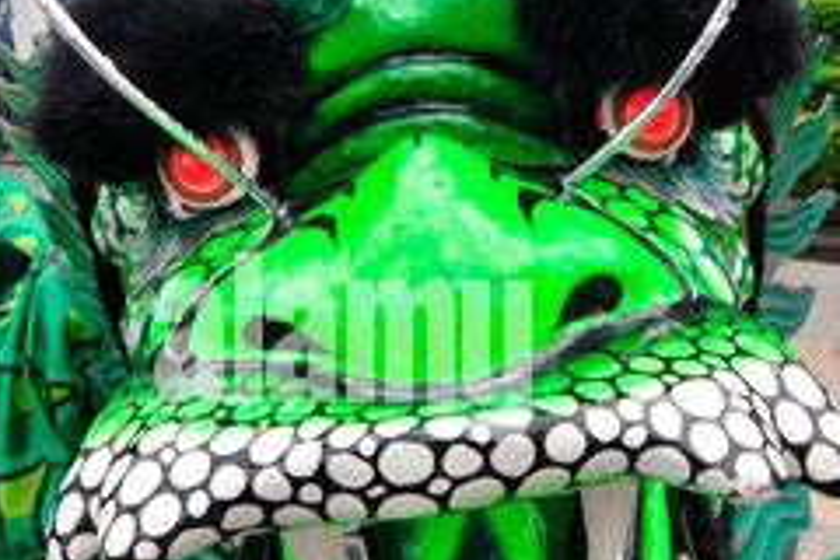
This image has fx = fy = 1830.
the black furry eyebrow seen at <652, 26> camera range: 1.75 metres
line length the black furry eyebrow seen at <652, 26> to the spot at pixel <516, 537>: 0.51 metres
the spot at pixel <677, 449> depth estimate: 1.59 metres
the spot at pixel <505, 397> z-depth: 1.62 metres
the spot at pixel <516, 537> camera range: 1.77 metres
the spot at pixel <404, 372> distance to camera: 1.64 metres
